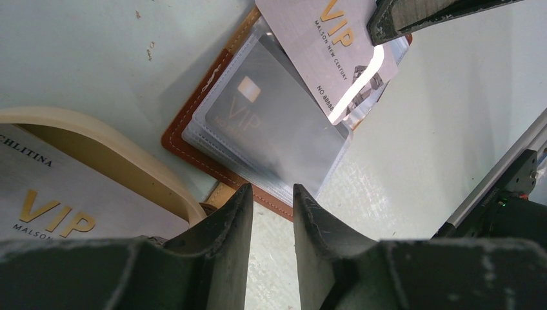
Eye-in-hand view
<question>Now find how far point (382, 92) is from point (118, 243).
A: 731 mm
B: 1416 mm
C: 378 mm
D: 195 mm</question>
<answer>D: 195 mm</answer>
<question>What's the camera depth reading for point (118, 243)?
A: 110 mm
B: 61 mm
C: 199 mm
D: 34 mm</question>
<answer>D: 34 mm</answer>
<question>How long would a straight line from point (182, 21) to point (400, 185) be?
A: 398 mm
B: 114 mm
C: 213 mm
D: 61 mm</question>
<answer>C: 213 mm</answer>
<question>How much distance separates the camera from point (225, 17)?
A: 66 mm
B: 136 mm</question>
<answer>B: 136 mm</answer>
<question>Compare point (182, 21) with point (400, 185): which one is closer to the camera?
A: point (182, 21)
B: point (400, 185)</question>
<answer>A: point (182, 21)</answer>
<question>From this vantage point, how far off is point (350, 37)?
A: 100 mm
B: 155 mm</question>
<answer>B: 155 mm</answer>
